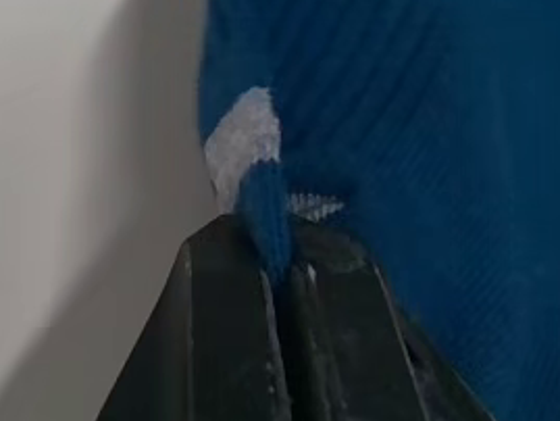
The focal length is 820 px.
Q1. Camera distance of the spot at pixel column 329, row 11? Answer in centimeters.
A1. Approximately 10.5 cm.

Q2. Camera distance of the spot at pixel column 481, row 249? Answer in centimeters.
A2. Approximately 11.4 cm.

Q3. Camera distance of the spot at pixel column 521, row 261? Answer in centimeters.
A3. Approximately 12.0 cm.

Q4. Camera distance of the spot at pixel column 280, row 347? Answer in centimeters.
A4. Approximately 7.0 cm.

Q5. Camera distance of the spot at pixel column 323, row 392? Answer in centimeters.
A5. Approximately 6.6 cm.

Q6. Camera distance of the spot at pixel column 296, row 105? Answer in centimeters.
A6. Approximately 10.1 cm.

